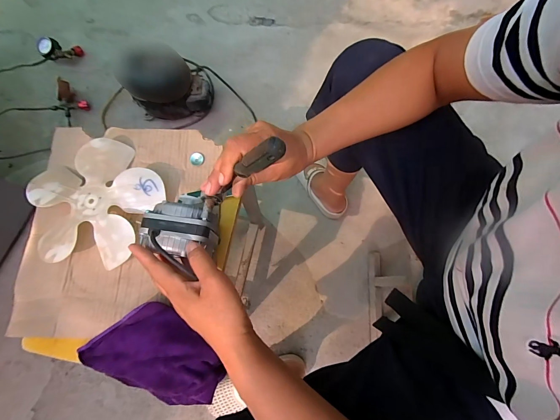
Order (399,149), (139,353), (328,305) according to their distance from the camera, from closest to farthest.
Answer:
1. (139,353)
2. (399,149)
3. (328,305)

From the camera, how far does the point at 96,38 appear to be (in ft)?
3.35

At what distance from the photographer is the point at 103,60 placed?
3.280ft

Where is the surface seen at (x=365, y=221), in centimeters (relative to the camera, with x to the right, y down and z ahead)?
(25.6, 3.5, 87.3)

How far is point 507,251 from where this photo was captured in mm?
256

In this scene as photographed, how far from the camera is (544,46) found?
23.0cm

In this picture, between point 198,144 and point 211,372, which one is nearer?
point 211,372

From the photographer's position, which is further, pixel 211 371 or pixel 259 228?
pixel 259 228

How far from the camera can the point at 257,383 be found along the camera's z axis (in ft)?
0.89

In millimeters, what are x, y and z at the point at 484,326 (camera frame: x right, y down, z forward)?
(181, 103, 260)

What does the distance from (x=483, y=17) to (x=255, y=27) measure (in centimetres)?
79.1

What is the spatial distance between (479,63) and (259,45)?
898mm

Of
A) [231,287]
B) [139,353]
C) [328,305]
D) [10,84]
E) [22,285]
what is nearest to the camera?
[231,287]

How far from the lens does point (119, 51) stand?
3.301ft

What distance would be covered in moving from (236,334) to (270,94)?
855mm

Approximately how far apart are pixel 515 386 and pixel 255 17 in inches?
47.36

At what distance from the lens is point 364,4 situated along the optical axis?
1042 millimetres

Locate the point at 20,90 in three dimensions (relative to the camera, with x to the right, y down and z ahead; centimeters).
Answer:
(-87.0, -40.3, 98.3)

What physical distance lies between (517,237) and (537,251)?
0.90 inches

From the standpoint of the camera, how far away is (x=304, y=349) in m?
0.78

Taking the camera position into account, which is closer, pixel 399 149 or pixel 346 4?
pixel 399 149

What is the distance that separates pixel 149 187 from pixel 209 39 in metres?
0.83

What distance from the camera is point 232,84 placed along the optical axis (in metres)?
0.97
